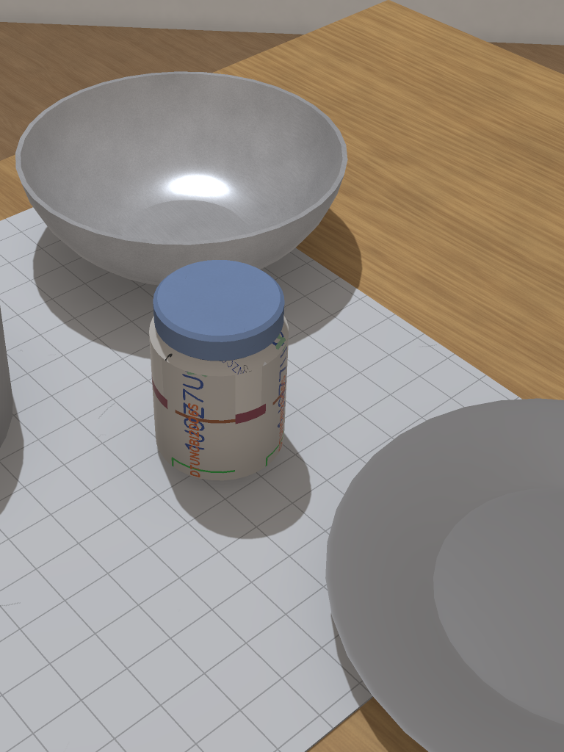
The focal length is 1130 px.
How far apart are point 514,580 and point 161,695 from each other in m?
0.168

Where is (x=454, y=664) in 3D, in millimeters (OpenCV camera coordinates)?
(73, 123, 483)

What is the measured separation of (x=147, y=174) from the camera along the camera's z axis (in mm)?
750

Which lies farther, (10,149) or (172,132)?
(10,149)

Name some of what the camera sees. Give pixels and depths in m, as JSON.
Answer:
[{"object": "jar", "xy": [219, 369], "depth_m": 0.511}]

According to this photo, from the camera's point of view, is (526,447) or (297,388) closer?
(526,447)

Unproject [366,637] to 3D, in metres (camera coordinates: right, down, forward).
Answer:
(0.036, 0.111, 0.479)

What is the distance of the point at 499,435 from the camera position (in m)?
0.576

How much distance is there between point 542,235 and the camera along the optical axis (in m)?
0.737

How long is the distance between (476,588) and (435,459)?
7.4cm

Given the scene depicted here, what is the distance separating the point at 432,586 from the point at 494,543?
0.041 metres

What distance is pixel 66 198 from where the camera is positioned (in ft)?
2.314

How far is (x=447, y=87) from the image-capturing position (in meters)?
0.884

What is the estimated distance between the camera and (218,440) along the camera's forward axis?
1.766ft

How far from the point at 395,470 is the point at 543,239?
0.826 ft

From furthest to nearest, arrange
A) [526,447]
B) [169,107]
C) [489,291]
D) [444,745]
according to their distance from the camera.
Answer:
[169,107]
[489,291]
[526,447]
[444,745]

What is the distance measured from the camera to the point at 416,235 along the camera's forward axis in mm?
732

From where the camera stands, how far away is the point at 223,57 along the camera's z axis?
2.761m
